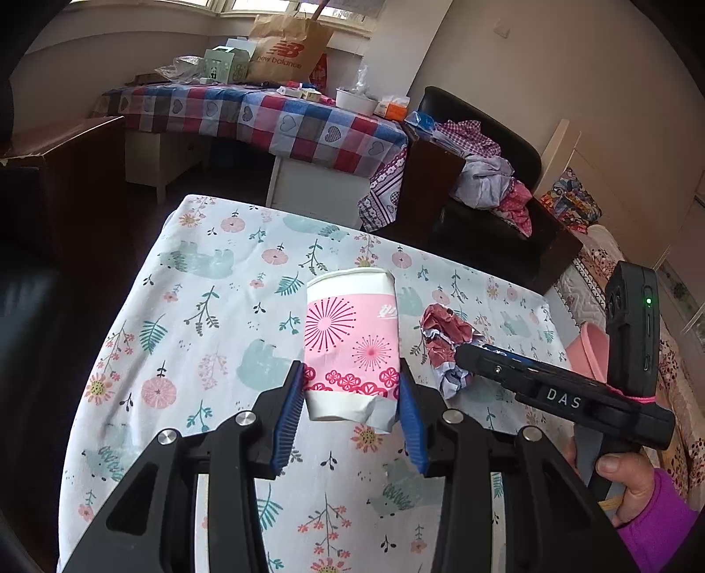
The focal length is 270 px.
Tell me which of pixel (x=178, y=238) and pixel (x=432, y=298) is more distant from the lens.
pixel (x=432, y=298)

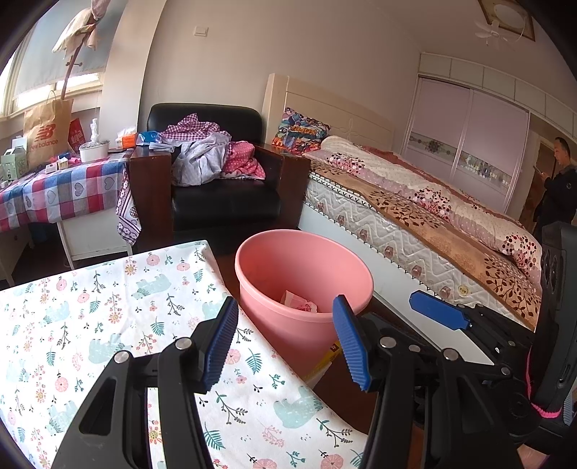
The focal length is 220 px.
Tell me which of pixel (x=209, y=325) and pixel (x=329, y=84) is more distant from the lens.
pixel (x=329, y=84)

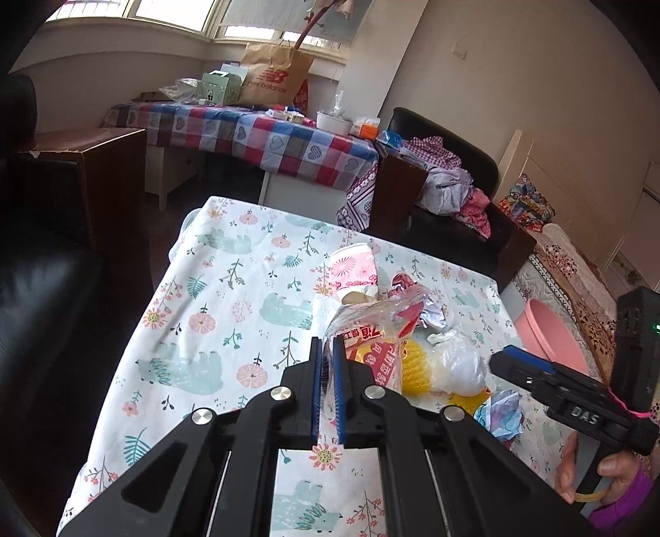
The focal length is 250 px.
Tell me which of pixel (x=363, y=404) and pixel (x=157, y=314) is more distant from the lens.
pixel (x=157, y=314)

